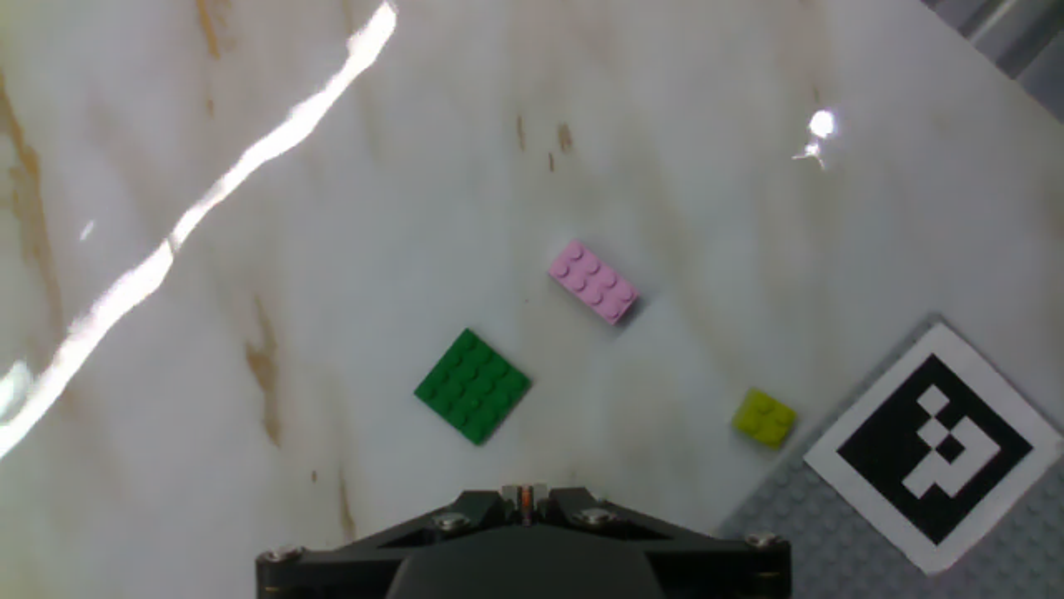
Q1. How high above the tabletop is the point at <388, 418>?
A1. 0.0 centimeters.

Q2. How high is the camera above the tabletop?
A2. 28.4 centimeters.

